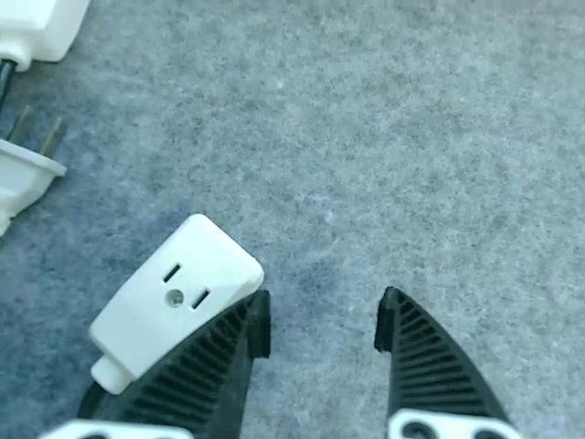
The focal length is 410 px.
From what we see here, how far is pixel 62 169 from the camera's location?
14.4 centimetres

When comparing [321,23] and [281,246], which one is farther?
[321,23]

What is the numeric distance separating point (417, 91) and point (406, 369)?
0.396 ft

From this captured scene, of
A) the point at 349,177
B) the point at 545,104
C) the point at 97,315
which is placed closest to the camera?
the point at 97,315

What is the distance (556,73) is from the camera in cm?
18.5

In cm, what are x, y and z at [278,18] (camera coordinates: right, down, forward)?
(-1.1, -8.5, 17.4)

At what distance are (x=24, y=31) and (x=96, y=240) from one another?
0.246 ft

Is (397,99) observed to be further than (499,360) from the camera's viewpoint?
Yes

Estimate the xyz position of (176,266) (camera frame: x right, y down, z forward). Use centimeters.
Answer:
(-3.9, 1.4, 12.7)

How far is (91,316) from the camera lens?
0.135 metres

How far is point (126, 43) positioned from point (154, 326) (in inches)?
4.32

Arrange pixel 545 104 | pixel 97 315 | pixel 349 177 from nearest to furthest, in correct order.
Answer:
pixel 97 315 < pixel 349 177 < pixel 545 104

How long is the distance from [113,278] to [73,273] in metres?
0.013

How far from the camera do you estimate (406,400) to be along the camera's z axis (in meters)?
0.085

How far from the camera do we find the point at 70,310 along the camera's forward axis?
0.135m

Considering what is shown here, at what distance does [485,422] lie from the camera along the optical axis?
77mm

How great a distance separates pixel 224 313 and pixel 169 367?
0.022 metres

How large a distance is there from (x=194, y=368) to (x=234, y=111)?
0.101 meters

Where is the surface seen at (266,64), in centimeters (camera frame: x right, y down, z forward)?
(-1.5, -6.3, 16.8)

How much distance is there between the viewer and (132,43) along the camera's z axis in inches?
6.34

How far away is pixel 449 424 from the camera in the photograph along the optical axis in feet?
0.244

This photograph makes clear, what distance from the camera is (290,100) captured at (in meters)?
0.165

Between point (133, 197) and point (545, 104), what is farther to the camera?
point (545, 104)
